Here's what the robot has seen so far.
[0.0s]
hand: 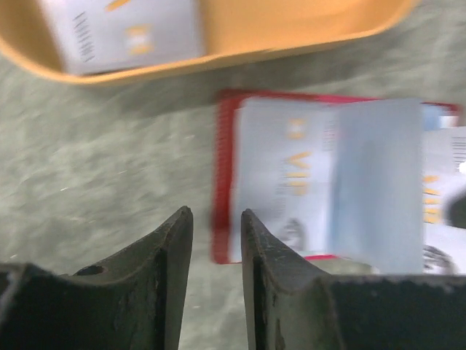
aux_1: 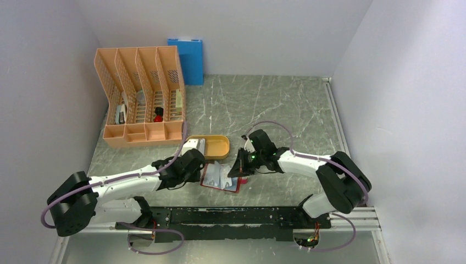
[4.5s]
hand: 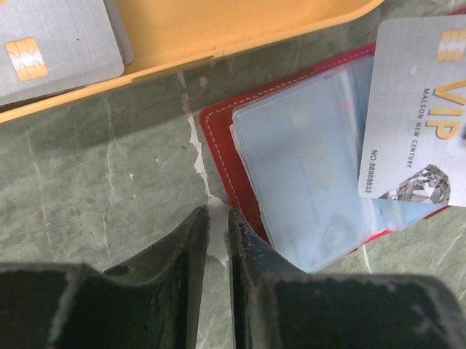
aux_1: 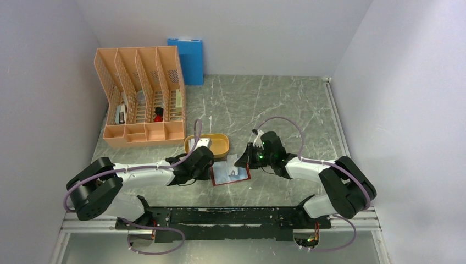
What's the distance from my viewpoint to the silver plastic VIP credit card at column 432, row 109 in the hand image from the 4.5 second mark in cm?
13 cm
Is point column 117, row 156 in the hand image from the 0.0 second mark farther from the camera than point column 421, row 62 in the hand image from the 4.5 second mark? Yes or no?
yes
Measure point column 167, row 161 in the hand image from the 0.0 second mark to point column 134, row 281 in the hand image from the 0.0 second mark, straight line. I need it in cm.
12 cm
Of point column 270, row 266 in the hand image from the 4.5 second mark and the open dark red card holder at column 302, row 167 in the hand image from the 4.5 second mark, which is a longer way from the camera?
the open dark red card holder at column 302, row 167 in the hand image from the 4.5 second mark
